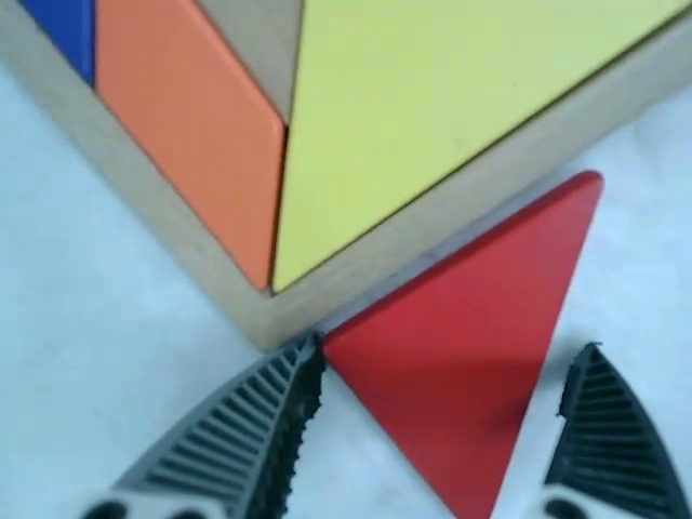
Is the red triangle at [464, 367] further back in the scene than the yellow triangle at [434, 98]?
Yes.
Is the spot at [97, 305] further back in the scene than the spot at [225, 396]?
Yes.
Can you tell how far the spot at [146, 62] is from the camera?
Close to 9.6 cm.
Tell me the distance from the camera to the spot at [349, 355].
Roughly 11.3 cm from the viewpoint.
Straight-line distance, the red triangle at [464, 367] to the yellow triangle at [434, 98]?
About 5.9 cm apart.
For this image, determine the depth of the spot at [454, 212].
The spot at [454, 212] sits about 9.8 cm away.
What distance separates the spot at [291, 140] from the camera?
9.8 cm, roughly.
